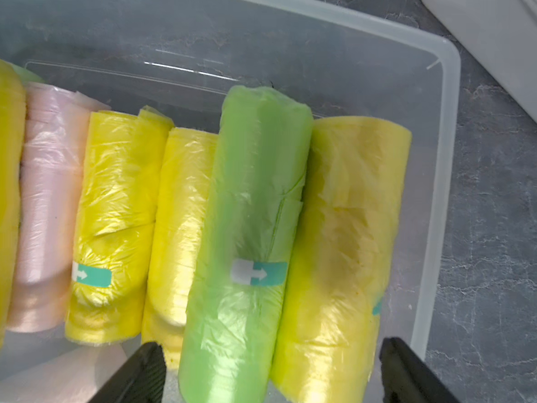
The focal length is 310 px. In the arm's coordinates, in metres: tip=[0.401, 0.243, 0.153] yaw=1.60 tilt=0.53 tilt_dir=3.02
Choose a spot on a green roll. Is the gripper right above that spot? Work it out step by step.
Green roll: at (246, 249)
Going straight down, the gripper lands at: (262, 316)
Offset right in the image ~ -0.008 m
Offset up in the image ~ 0.028 m
Image right, in the arm's axes = (cos(yaw), sin(yaw)) = (cos(1.60), sin(1.60)) = (-0.029, 1.000)
Image up, in the arm's axes = (-sin(yaw), cos(yaw)) = (-1.000, -0.029)
Move = offset right * image right + offset up * image up = -0.008 * (-0.029, 1.000) + 0.028 * (-1.000, -0.029) = (-0.028, -0.009) m
Goal = tip + move = (0.401, 0.243) + (-0.028, -0.009) = (0.373, 0.234) m
Length of the move = sqrt((-0.028)**2 + (-0.009)**2) = 0.029 m
Lined up (within 0.02 m)? 0.029 >= 0.02, so no
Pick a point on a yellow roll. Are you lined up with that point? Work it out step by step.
Yellow roll: at (345, 258)
Going straight down, the gripper lands at: (262, 316)
Offset right in the image ~ 0.039 m
Offset up in the image ~ 0.025 m
Image right, in the arm's axes = (cos(yaw), sin(yaw)) = (cos(1.60), sin(1.60)) = (-0.029, 1.000)
Image up, in the arm's axes = (-sin(yaw), cos(yaw)) = (-1.000, -0.029)
Move = offset right * image right + offset up * image up = 0.039 * (-0.029, 1.000) + 0.025 * (-1.000, -0.029) = (-0.026, 0.038) m
Goal = tip + move = (0.401, 0.243) + (-0.026, 0.038) = (0.375, 0.281) m
Length of the move = sqrt((-0.026)**2 + 0.038**2) = 0.046 m
Lined up (within 0.02 m)? 0.046 >= 0.02, so no
